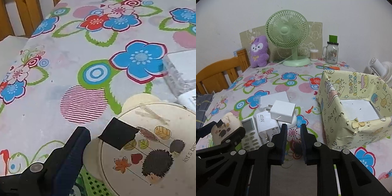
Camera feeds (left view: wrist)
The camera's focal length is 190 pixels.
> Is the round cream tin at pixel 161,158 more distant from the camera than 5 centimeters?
Yes.
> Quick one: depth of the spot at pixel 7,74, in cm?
29.0 centimeters.
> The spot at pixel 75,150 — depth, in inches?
4.0 inches.
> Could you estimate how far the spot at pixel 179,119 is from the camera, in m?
0.113 meters.
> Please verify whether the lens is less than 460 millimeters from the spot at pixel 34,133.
Yes.
